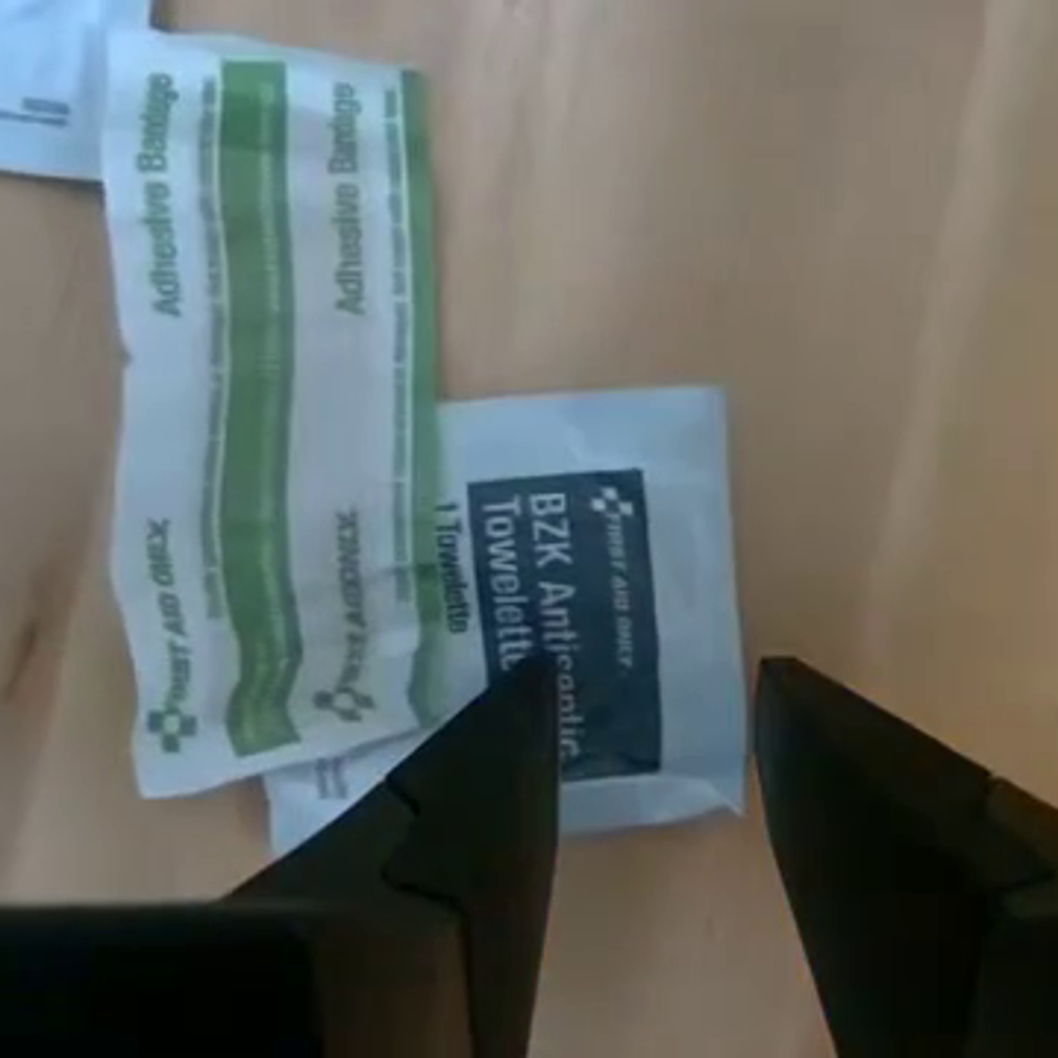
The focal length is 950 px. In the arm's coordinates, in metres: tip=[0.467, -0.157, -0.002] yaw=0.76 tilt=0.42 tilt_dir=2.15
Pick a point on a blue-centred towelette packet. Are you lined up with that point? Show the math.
Blue-centred towelette packet: pixel (609, 601)
Where the gripper would land: (672, 690)
Gap right in the image: about -0.008 m
Gap up in the image: about 0.010 m
Image right, in the arm's axes = (cos(yaw), sin(yaw)) = (cos(0.76), sin(0.76)) = (0.725, 0.689)
Image up, in the arm's axes = (-sin(yaw), cos(yaw)) = (-0.689, 0.725)
Move = gap right * image right + gap up * image up = -0.008 * (0.725, 0.689) + 0.010 * (-0.689, 0.725) = (-0.013, 0.002) m
Target = tip + move = (0.467, -0.157) + (-0.013, 0.002) = (0.454, -0.155) m
Distance to move = sqrt((-0.013)^2 + 0.002^2) = 0.013 m
Lined up (within 0.02 m)? 0.013 < 0.02, so yes
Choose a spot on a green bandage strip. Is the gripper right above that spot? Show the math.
Green bandage strip: pixel (274, 412)
Where the gripper would land: (672, 690)
Gap right in the image: about -0.046 m
Gap up in the image: about 0.031 m
Image right, in the arm's axes = (cos(yaw), sin(yaw)) = (cos(0.76), sin(0.76)) = (0.725, 0.689)
Image up, in the arm's axes = (-sin(yaw), cos(yaw)) = (-0.689, 0.725)
Move = gap right * image right + gap up * image up = -0.046 * (0.725, 0.689) + 0.031 * (-0.689, 0.725) = (-0.055, -0.009) m
Target = tip + move = (0.467, -0.157) + (-0.055, -0.009) = (0.412, -0.166) m
Distance to move = sqrt((-0.055)^2 + (-0.009)^2) = 0.056 m
Lined up (within 0.02 m)? 0.056 >= 0.02, so no
